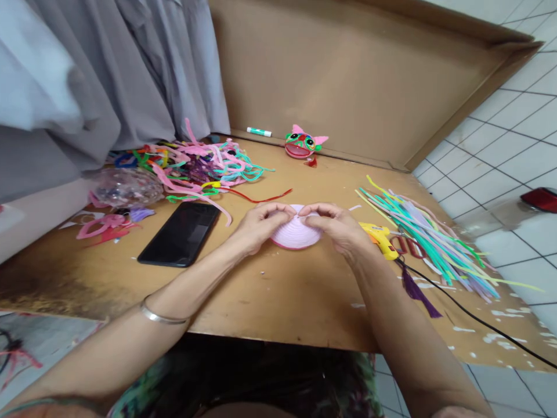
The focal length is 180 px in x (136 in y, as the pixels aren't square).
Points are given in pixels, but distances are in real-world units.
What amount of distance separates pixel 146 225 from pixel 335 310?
1.222 feet

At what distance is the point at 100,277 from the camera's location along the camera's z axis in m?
0.26

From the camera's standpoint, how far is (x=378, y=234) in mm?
401

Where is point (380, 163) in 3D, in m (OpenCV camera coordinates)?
(0.429, -0.251, 0.758)

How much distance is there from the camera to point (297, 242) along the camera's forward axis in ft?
0.96

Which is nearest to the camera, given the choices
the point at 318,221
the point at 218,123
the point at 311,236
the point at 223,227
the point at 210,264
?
the point at 210,264

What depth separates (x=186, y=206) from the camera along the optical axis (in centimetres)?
40.4

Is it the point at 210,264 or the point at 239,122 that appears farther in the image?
the point at 239,122

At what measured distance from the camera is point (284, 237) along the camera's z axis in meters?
0.30

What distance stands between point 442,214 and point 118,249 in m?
0.82

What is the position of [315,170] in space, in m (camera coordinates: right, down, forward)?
(0.127, -0.174, 0.620)

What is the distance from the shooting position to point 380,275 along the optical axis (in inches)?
8.74

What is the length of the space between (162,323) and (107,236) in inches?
8.94

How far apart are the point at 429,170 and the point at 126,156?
944 mm

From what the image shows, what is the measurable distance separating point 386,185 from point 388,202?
142mm

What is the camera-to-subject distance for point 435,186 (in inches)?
25.97

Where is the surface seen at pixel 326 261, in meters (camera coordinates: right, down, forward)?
(0.090, 0.130, 0.338)

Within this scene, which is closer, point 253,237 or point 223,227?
point 253,237

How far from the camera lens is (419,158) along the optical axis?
742mm

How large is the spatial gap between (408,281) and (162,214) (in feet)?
1.66

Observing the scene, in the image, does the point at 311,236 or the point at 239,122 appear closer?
the point at 311,236

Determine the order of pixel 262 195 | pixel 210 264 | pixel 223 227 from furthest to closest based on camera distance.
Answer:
pixel 262 195
pixel 223 227
pixel 210 264

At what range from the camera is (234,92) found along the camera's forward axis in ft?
2.13
